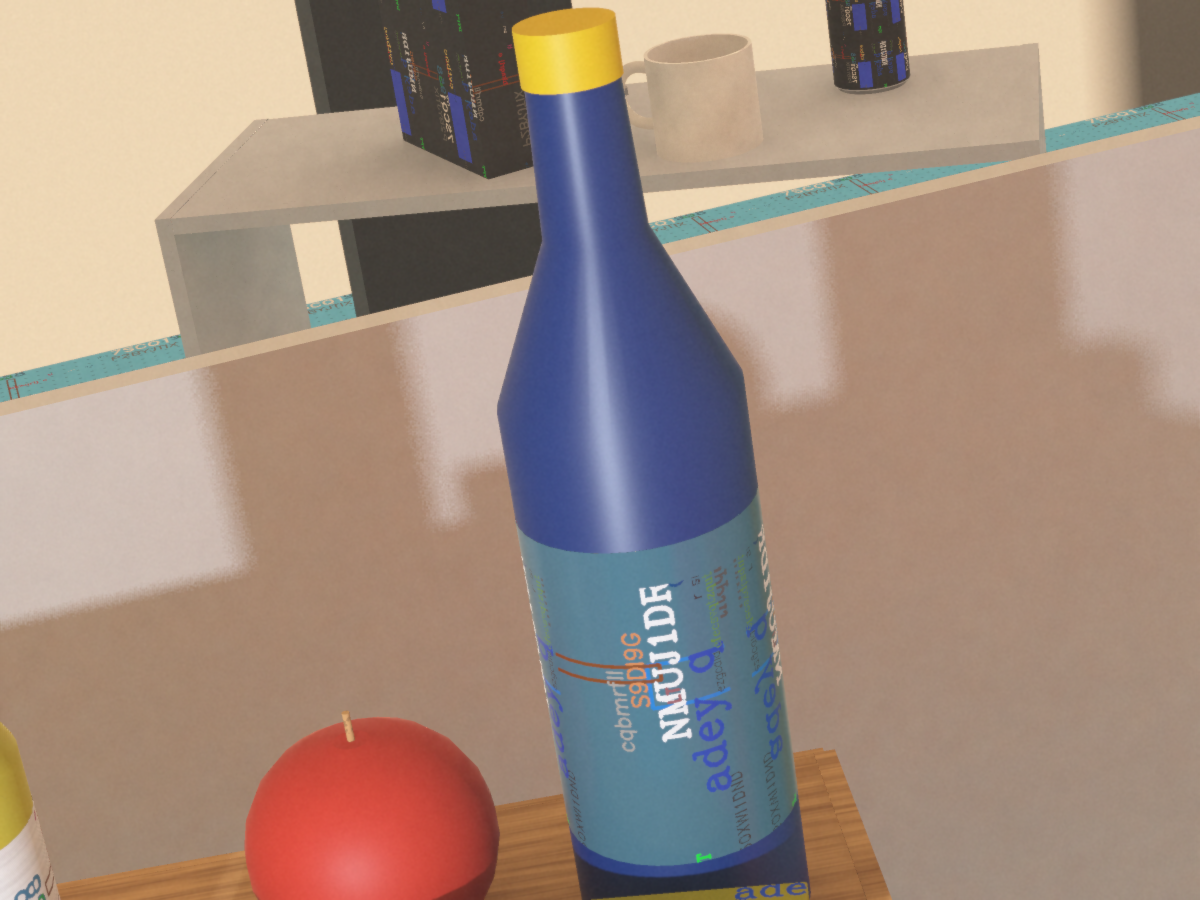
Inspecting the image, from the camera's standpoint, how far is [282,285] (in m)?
2.297

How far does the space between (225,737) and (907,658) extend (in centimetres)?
40.0

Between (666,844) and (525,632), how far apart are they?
58.3 cm

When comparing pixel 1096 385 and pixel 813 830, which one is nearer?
pixel 813 830

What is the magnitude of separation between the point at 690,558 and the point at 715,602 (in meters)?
0.018

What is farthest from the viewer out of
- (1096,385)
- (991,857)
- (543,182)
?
(991,857)

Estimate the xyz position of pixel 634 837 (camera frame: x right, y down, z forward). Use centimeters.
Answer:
(1.1, 12.1, 75.6)

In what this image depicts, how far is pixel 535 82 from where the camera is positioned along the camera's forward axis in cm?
68.5

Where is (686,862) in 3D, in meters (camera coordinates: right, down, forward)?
(0.027, 0.129, 0.756)

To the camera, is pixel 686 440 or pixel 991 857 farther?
pixel 991 857

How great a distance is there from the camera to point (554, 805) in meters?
0.876

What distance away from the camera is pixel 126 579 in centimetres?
125.3

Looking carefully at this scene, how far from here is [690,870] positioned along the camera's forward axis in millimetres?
758

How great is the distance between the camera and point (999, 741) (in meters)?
1.454

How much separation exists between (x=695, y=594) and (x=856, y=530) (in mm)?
662

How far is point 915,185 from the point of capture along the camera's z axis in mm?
1330

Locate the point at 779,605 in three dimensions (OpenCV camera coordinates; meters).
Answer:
(0.102, 0.089, 1.376)

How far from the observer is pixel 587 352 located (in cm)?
70.0

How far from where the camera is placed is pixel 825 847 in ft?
2.709

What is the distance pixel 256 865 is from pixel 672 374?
21.7cm

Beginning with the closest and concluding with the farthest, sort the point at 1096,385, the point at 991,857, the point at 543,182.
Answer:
the point at 543,182
the point at 1096,385
the point at 991,857

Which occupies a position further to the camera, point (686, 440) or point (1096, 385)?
point (1096, 385)
